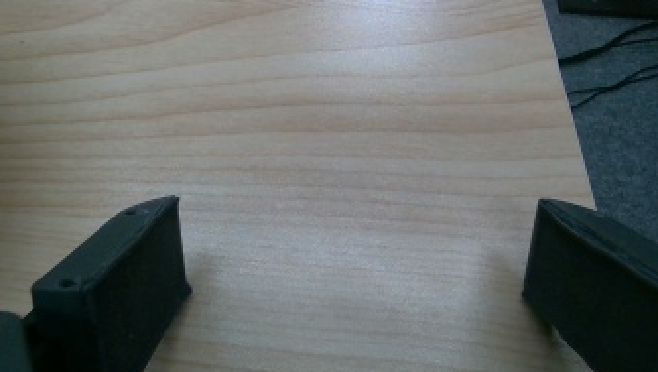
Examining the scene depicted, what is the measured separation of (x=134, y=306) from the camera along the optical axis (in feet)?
0.222

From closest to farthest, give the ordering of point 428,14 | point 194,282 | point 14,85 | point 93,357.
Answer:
point 93,357
point 194,282
point 14,85
point 428,14

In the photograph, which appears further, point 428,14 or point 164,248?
point 428,14

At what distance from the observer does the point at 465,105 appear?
0.434 ft

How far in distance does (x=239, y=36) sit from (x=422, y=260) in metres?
0.095

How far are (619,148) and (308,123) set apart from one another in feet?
3.384

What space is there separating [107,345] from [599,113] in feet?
3.754

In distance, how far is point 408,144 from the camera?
124 mm

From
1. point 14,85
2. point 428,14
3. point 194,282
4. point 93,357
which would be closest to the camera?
point 93,357

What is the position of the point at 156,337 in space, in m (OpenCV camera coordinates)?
(-0.031, 0.027, 0.075)

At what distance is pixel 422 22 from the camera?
150 millimetres

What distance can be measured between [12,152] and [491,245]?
0.439 ft

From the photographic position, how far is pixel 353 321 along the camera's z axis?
0.099m

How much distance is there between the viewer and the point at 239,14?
14.9cm

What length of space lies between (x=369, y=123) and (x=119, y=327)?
0.088 m

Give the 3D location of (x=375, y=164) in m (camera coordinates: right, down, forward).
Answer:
(0.013, -0.006, 0.121)

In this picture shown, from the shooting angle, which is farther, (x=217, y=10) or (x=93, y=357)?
(x=217, y=10)

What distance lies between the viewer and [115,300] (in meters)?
0.063

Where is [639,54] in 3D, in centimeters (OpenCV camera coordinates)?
(77.0, -32.8, 107.7)

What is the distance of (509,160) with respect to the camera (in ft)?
0.403

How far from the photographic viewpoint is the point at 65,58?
0.137 m

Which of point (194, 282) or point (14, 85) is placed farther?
point (14, 85)

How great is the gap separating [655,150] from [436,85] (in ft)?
3.432
